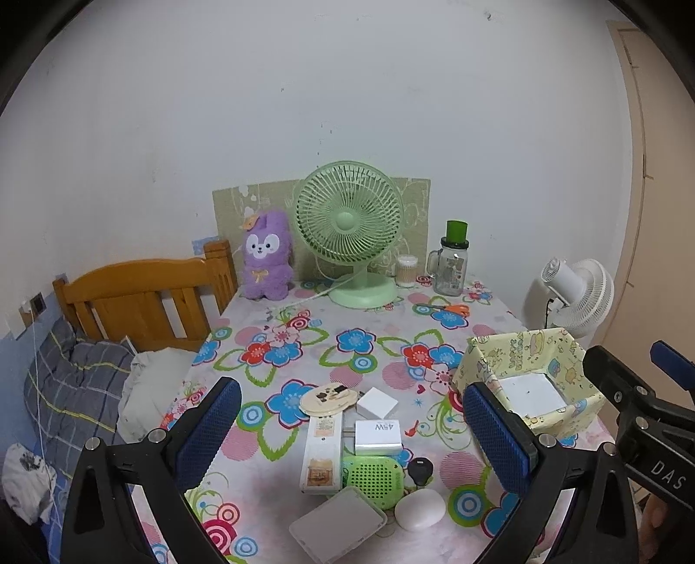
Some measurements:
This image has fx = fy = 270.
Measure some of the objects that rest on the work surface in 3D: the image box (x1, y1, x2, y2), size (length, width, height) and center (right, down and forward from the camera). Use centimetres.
white power adapter: [355, 420, 403, 456], [5.3, 4.0, 2.6], [3.7, 19.3, 28.4] cm

